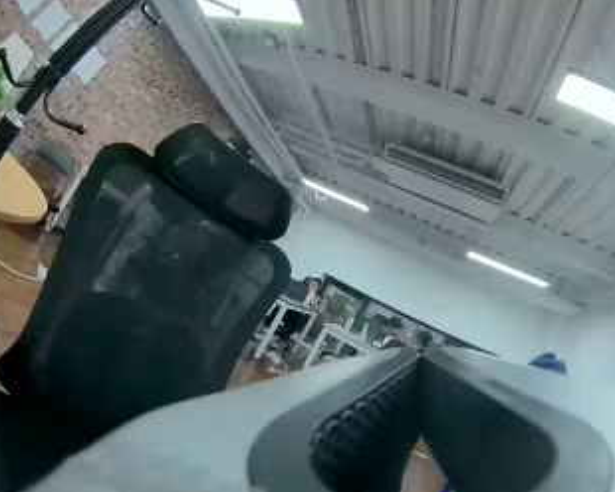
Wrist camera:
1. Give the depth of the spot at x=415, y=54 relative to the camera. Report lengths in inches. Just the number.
73.1
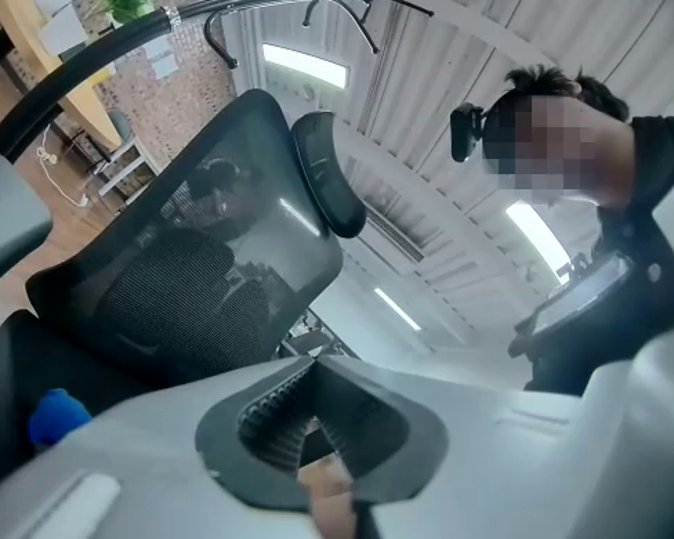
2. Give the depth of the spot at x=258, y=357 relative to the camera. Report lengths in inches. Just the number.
17.2
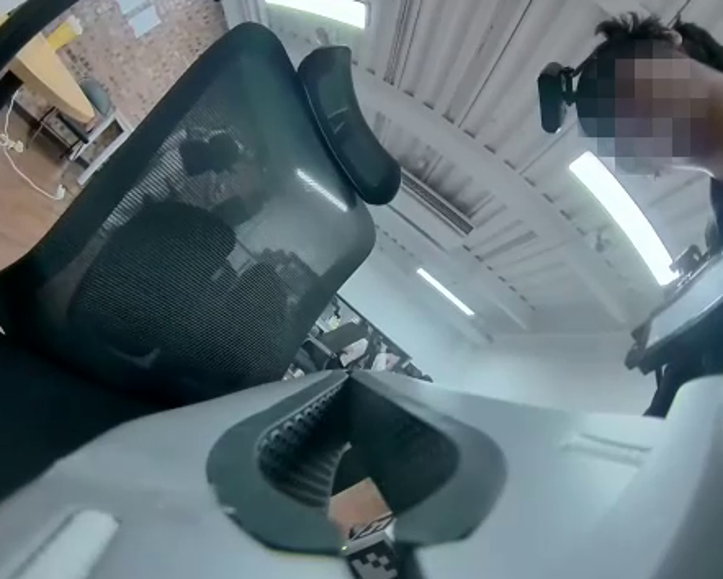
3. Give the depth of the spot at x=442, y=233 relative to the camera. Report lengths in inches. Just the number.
114.4
